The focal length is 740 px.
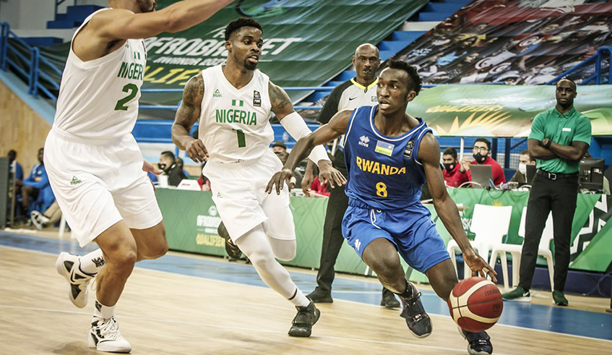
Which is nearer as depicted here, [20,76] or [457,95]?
[457,95]

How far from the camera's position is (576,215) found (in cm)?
947

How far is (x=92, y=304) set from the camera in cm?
653

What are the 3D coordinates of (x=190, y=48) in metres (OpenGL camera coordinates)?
(-3.38, 3.78, -21.72)

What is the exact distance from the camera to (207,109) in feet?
19.1

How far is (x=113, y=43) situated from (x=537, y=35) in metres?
13.5

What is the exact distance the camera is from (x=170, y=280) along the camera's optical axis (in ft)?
28.9

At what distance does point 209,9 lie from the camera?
3947 mm

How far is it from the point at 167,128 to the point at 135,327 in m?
13.6

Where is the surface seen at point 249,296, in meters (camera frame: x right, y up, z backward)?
(-0.59, -1.25, -7.81)

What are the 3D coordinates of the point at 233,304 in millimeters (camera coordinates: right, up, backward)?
(-692, -1211, -7117)

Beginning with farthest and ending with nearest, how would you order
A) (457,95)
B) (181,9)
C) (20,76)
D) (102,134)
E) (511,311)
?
(20,76) > (457,95) > (511,311) > (102,134) > (181,9)

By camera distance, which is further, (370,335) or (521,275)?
(521,275)

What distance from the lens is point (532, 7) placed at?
17094 millimetres

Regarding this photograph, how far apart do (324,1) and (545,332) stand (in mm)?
16274

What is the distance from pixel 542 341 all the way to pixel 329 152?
20.1 feet

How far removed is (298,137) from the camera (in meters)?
5.82

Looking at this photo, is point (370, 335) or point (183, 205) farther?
point (183, 205)

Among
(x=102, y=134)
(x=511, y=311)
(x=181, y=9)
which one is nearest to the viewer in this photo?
(x=181, y=9)

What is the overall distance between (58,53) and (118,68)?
17.7 metres

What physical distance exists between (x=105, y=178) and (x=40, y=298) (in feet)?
8.15

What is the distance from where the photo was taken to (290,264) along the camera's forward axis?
1157 centimetres

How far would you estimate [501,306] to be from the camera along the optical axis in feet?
15.0
